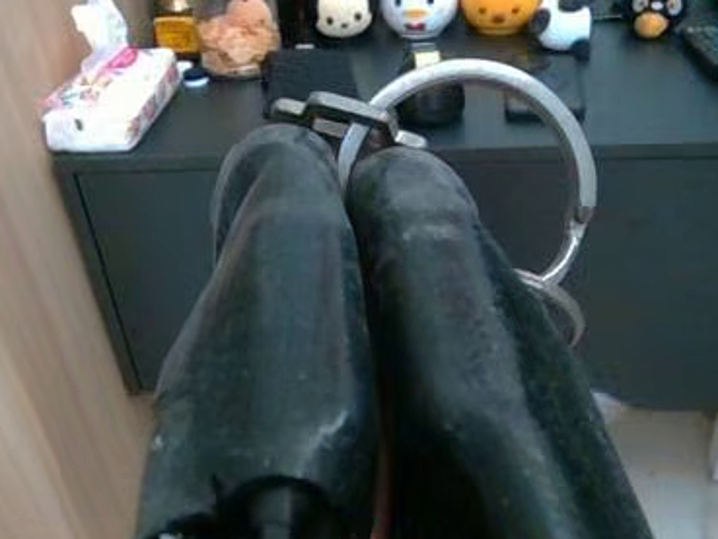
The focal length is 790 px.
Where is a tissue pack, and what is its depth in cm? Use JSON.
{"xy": [109, 94], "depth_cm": 80.9}
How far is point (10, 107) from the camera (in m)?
0.768
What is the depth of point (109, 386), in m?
0.948
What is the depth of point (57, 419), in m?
0.835
